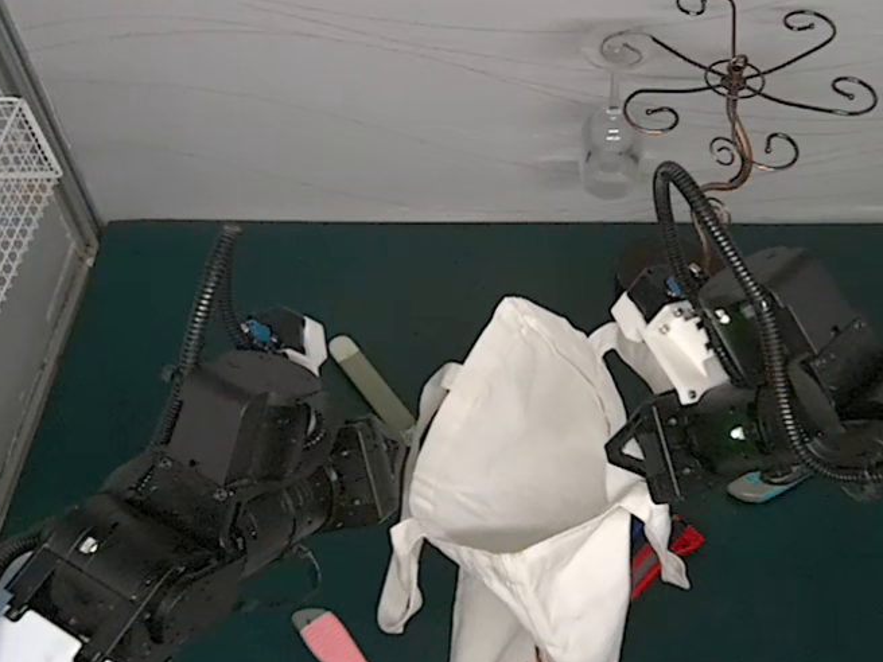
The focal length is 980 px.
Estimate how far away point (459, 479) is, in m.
0.817
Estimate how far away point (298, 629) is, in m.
0.899
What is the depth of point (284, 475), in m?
0.535
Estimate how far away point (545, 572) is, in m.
0.670
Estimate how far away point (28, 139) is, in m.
0.786
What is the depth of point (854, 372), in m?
0.537
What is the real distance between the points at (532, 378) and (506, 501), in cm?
10.9
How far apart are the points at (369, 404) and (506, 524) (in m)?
0.307
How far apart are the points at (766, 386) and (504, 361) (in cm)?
33.2
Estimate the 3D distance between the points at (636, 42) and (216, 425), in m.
0.603
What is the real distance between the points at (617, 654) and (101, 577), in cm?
40.3
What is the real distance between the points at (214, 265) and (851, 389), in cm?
34.6
